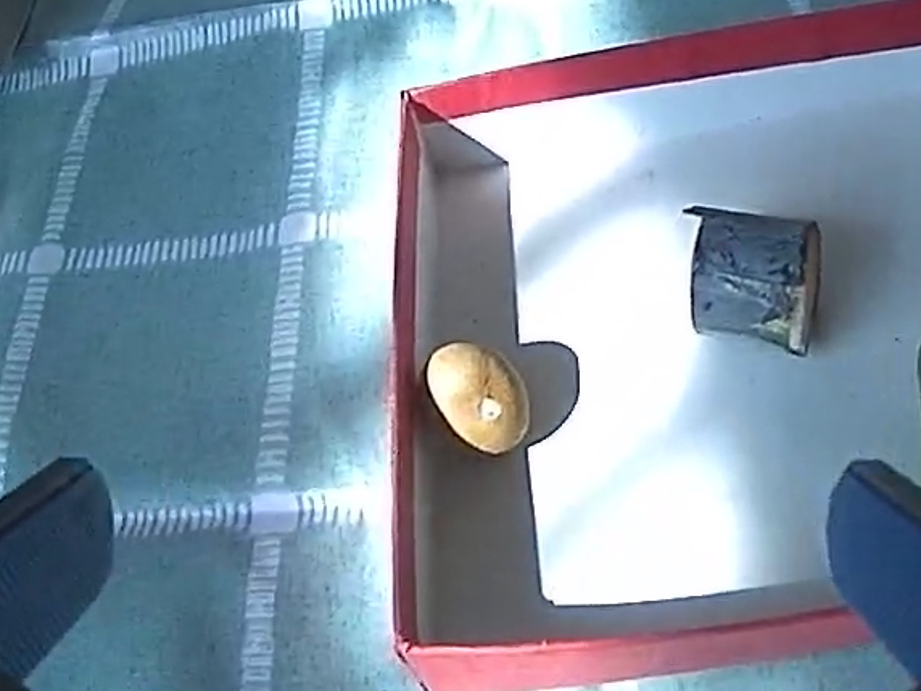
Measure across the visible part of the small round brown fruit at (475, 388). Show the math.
Real span ≈ 3.1 cm
Endpoints: (446, 344), (514, 447)
Span in the image = √((514 − 446)² + (447 − 344)²) = 123 px
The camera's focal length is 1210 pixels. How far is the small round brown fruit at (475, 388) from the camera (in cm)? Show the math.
Depth = focal length × real span / span in the image = 1210 × 3.1 / 123 = 30.5 cm
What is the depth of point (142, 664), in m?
0.283
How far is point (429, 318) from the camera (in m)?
0.342
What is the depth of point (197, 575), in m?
0.300
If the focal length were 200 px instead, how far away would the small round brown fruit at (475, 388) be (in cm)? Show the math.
Depth = focal length × real span / span in the image = 200 × 3.1 / 123 = 5.0 cm
